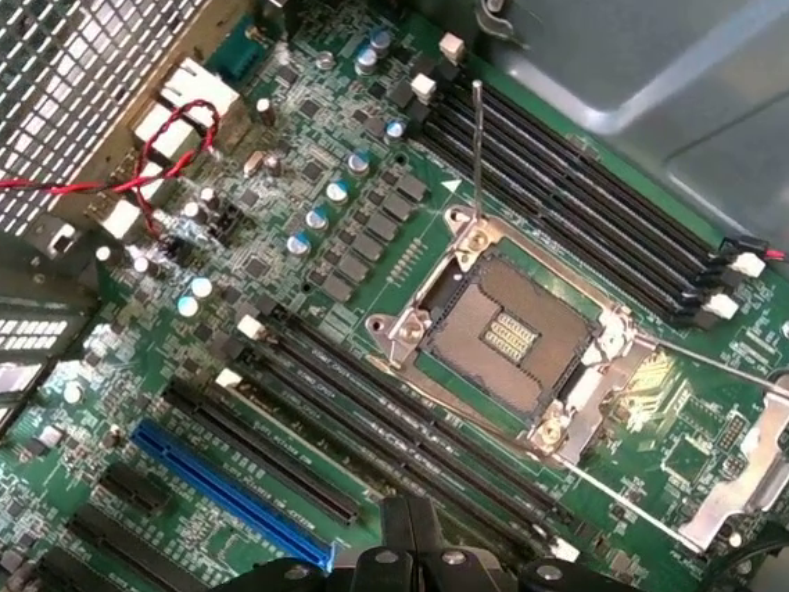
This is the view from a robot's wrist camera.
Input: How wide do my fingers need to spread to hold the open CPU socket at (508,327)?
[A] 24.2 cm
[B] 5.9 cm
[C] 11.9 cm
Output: B
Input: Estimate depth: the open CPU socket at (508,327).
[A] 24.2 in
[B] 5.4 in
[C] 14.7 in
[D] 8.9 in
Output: D
